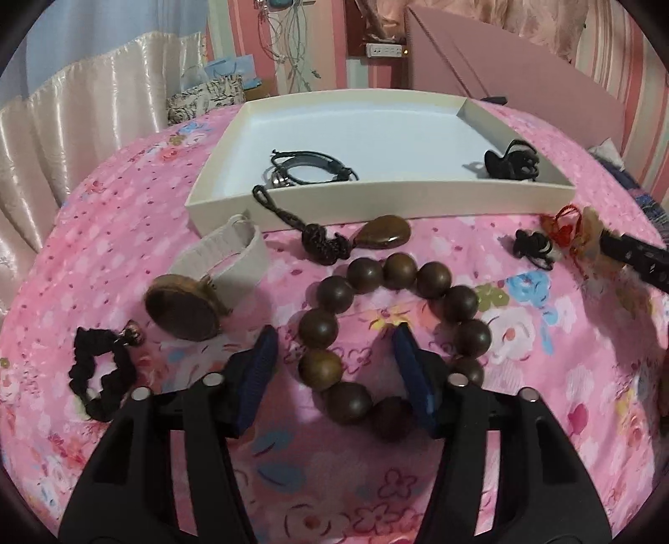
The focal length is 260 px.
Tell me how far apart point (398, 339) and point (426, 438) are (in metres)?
0.05

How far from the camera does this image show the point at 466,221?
16.9 cm

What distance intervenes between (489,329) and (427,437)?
56 mm

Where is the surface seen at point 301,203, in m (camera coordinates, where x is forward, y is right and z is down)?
(0.152, -0.020, -0.039)

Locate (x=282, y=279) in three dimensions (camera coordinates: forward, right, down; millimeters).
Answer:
(145, -29, 7)

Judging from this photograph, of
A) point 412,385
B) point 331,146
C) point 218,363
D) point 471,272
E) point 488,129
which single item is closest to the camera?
point 412,385

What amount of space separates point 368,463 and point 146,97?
0.68 m

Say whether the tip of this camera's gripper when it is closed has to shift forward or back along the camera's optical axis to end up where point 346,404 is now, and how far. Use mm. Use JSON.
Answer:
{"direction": "back", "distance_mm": 40}

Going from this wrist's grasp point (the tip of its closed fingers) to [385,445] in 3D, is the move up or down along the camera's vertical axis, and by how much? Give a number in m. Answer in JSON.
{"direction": "down", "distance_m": 0.038}

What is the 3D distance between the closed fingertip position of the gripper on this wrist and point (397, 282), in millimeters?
43

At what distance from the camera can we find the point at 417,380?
78mm

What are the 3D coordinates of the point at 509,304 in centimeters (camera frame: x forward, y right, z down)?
(12.3, 10.1, 2.1)

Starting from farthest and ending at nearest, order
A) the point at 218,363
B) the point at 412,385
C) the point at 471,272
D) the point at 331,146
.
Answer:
the point at 331,146 → the point at 471,272 → the point at 218,363 → the point at 412,385

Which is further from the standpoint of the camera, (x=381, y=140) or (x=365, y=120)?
(x=365, y=120)

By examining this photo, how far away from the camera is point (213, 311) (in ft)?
0.37

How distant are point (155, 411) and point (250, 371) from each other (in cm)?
3.8

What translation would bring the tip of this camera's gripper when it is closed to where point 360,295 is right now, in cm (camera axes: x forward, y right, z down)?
(0.6, 1.4, -2.0)

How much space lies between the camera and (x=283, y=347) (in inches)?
4.72

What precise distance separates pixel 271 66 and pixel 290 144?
34.46 inches

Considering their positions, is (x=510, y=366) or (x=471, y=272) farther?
(x=471, y=272)

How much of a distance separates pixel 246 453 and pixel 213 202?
0.450 ft

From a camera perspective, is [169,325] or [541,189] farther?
[541,189]

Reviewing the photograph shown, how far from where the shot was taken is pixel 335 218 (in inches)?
6.48

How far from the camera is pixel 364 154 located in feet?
0.76

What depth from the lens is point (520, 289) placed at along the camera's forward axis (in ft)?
0.42

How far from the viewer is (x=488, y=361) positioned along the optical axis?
0.10 meters

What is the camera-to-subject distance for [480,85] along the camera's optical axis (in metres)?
0.76
